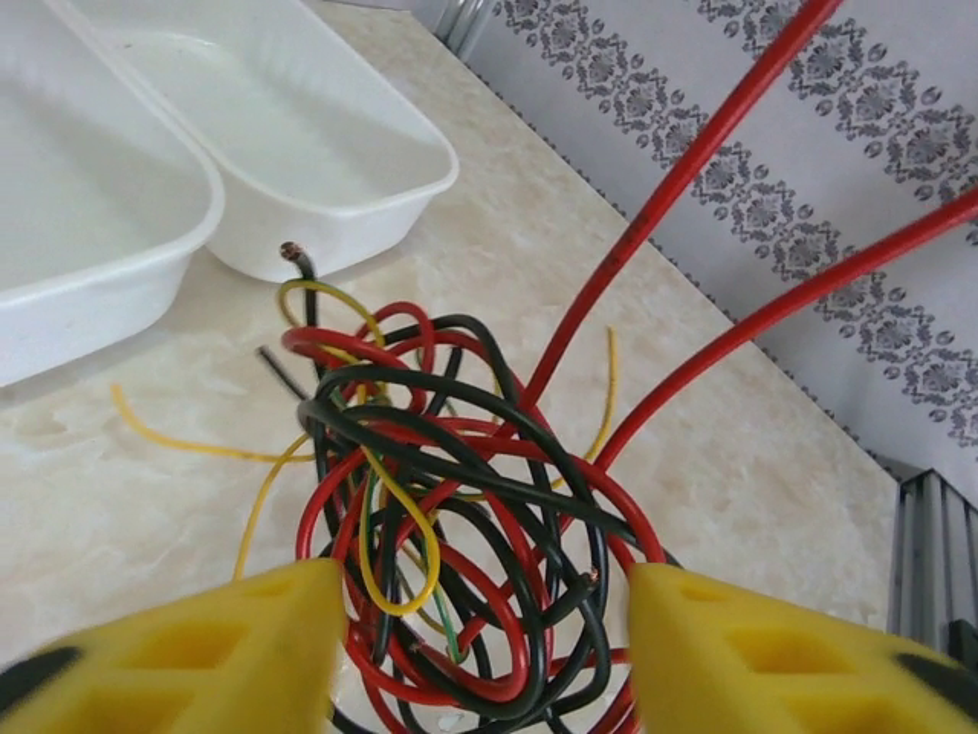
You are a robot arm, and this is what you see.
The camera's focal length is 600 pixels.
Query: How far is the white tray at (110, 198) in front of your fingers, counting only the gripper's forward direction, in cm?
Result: 22.2 centimeters
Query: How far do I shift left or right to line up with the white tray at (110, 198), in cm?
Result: 17.9 centimeters left
